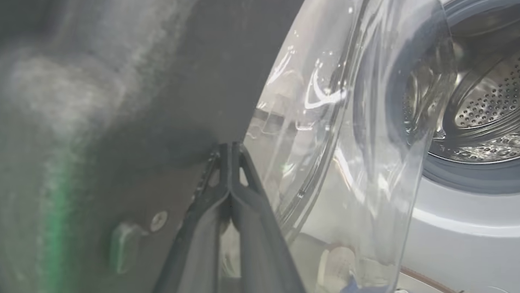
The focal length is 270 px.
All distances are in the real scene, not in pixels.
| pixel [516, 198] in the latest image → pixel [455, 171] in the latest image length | 104 mm |
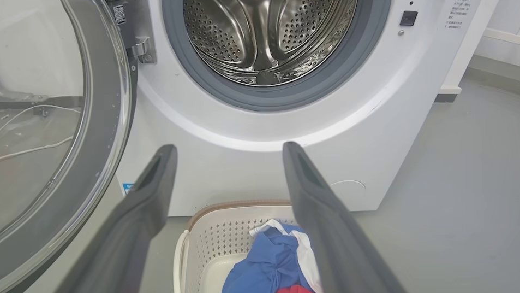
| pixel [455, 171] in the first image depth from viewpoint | 494 mm |
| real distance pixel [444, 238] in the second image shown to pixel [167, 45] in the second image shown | 756 mm |
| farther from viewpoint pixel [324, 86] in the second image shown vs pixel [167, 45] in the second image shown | pixel [324, 86] in the second image shown |
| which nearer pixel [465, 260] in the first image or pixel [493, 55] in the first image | pixel [465, 260] in the first image |
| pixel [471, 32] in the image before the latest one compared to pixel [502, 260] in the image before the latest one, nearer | pixel [502, 260] in the image before the latest one |
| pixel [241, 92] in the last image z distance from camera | 472 mm |
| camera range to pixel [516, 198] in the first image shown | 471 mm |
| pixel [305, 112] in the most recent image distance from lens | 503 mm |
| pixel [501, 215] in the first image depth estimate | 492 mm |
